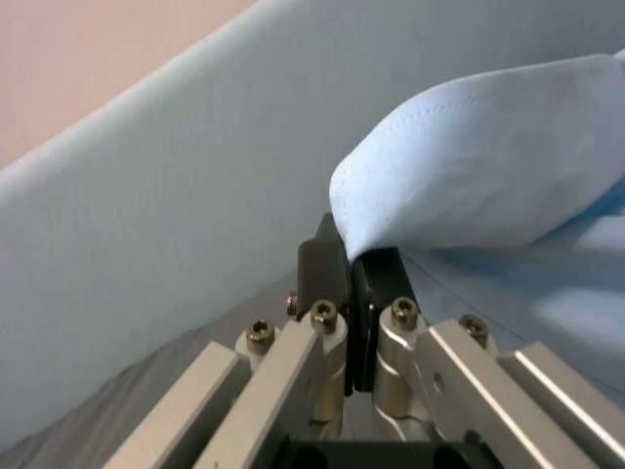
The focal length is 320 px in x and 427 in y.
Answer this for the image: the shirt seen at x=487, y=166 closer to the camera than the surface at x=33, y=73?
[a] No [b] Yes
b
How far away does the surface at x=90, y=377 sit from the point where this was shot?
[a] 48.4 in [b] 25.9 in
b
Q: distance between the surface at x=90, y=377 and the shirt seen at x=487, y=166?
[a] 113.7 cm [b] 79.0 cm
b
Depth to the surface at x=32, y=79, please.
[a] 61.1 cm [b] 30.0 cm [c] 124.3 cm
a
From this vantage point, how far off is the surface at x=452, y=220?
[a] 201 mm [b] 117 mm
b
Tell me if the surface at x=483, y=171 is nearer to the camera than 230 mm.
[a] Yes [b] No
a
